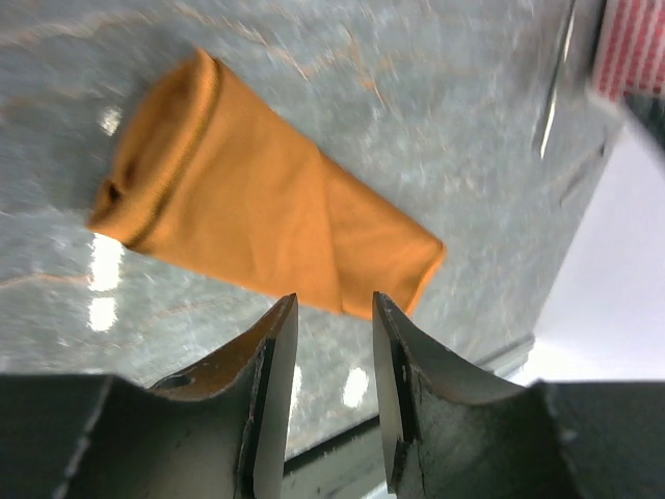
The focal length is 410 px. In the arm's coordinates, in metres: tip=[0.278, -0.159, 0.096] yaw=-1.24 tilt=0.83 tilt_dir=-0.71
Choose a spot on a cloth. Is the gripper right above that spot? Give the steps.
Cloth: at (218, 191)
Where the gripper would land: (228, 235)
Gap right in the image ≈ -0.002 m
Gap up in the image ≈ 0.024 m
Image right, in the arm's axes = (cos(yaw), sin(yaw)) = (cos(-1.24), sin(-1.24)) = (0.325, -0.946)
Image up, in the arm's axes = (-sin(yaw), cos(yaw)) = (0.946, 0.325)
Move = gap right × image right + gap up × image up = -0.002 × (0.325, -0.946) + 0.024 × (0.946, 0.325) = (0.022, 0.010) m
New position = tip + move = (0.278, -0.159) + (0.022, 0.010) = (0.300, -0.149) m
Length of the move = √(0.022² + 0.010²) = 0.024 m
Lined up (within 0.02 m)? 0.024 ≥ 0.02, so no
